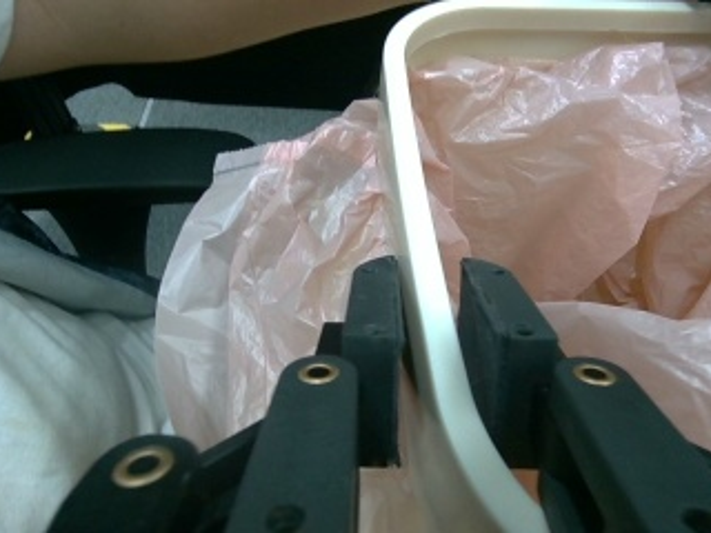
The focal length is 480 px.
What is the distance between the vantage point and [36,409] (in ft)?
0.977

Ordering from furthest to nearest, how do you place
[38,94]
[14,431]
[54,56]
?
1. [38,94]
2. [54,56]
3. [14,431]

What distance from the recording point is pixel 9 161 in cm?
45.9

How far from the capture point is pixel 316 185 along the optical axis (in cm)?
17.8

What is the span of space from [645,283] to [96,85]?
1.484 meters

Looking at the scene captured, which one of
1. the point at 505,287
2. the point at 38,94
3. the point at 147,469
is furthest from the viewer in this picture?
the point at 38,94

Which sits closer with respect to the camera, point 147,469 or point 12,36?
point 147,469

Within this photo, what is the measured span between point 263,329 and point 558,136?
120mm

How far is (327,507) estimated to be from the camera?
48 millimetres

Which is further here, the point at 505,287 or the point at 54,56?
the point at 54,56

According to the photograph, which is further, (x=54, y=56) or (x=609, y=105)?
(x=54, y=56)

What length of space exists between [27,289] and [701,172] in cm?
43.7

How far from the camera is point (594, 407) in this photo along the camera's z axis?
0.061 m

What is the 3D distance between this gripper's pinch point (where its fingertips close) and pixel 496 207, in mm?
78

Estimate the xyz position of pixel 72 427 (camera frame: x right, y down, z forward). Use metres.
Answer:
(-0.180, 0.103, 0.318)

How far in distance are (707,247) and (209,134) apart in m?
0.447

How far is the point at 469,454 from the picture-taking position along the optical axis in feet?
0.237

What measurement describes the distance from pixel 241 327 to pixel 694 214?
0.182 m

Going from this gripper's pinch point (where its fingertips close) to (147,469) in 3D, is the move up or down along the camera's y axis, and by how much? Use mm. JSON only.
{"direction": "down", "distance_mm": 17}

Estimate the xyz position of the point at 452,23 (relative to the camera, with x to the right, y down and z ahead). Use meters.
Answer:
(0.032, -0.080, 0.156)

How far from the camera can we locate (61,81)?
1.291 meters

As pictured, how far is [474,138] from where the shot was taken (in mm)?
159

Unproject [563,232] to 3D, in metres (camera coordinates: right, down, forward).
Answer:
(0.079, -0.013, 0.178)

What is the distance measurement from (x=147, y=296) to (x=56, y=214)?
0.119 meters

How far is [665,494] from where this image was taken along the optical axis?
0.047 metres

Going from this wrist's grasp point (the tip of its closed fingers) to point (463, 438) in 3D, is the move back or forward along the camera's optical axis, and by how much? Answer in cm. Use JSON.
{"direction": "back", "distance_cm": 3.8}

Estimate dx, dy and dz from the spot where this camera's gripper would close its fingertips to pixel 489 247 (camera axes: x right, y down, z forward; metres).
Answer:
(0.037, -0.014, 0.075)
